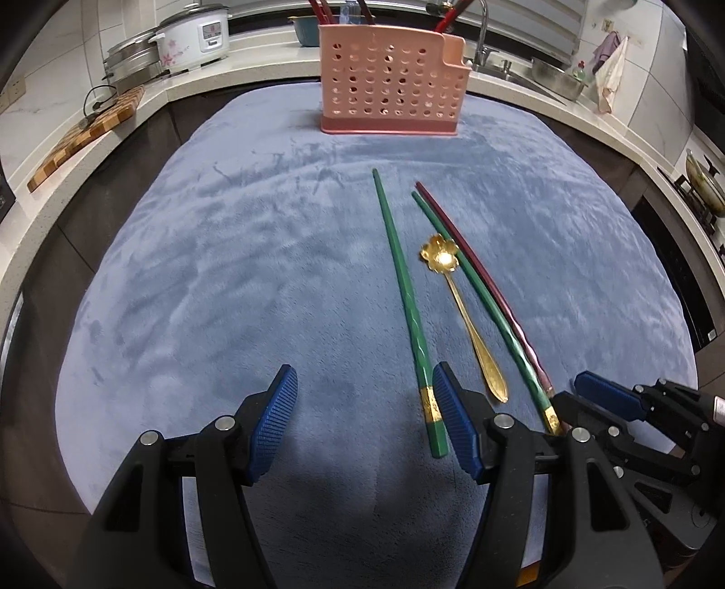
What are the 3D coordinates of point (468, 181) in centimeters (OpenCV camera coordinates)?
(10.6, -11.2, 24.9)

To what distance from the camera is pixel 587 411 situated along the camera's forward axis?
4.24 inches

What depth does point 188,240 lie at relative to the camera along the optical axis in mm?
187

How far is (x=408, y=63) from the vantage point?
23.1cm

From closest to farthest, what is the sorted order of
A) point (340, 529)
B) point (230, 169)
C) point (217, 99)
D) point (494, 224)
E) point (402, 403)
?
1. point (340, 529)
2. point (402, 403)
3. point (494, 224)
4. point (230, 169)
5. point (217, 99)

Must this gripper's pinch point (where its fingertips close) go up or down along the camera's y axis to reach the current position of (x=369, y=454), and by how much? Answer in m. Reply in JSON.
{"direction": "down", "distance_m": 0.046}

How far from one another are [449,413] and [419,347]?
6.3 centimetres

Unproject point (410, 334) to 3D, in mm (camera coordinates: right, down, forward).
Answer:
(28, 24, 162)

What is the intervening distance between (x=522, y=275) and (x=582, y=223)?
0.15m

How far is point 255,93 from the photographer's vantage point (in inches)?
17.36

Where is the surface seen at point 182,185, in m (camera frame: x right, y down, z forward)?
(-0.196, -0.118, 0.240)

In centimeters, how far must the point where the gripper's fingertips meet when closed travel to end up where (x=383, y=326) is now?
3.8

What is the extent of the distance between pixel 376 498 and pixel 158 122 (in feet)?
2.56

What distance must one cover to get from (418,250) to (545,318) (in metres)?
0.11

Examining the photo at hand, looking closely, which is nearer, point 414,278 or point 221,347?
point 221,347

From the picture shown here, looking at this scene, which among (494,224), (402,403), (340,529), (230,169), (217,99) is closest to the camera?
(340,529)

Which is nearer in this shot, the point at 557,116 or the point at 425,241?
the point at 425,241

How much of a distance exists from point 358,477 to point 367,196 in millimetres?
205

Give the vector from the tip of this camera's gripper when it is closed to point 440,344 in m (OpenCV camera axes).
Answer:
(0.046, -0.005, 0.029)

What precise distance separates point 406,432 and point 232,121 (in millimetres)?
458

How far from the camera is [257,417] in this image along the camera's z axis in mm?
79

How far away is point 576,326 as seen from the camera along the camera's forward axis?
0.548ft

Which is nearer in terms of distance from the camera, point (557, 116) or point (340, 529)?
point (340, 529)

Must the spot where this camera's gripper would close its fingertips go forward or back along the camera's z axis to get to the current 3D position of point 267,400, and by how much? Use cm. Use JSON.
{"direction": "back", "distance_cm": 4.1}

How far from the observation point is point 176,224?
0.649 ft

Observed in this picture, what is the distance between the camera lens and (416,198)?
22.9cm

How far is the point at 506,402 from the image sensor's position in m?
0.14
